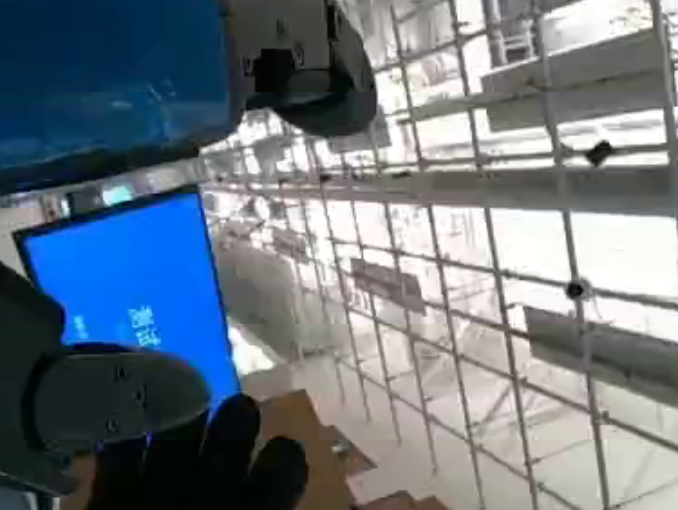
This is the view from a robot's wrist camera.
Is the blue screen at (131, 293) less than 1 m away from where the picture was taken? nope
In terms of distance to the camera, which is greater: point (590, 9) or point (572, 416)? point (572, 416)
Need depth of point (602, 230) from the camera. Measure in meters. Just the number. 3.13
Assess if point (630, 487) is at a larger distance from the camera than point (541, 442). nope
Which sits closer to the camera, point (597, 31) or point (508, 84), in this frame? point (597, 31)
For the log: distance between point (541, 442) and the blue screen at (131, 293), in meters? Just the number. 2.78
